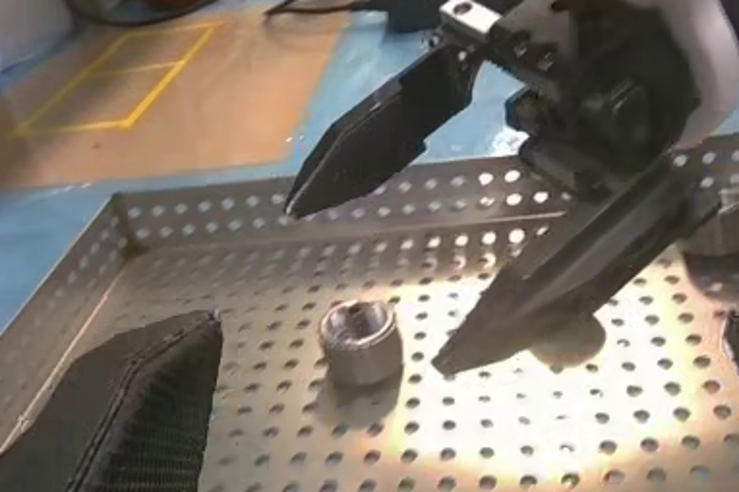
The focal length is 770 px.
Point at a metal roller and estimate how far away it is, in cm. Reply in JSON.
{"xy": [360, 341], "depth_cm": 31.5}
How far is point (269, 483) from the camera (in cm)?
28.7
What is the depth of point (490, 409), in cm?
30.1
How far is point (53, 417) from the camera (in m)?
0.073
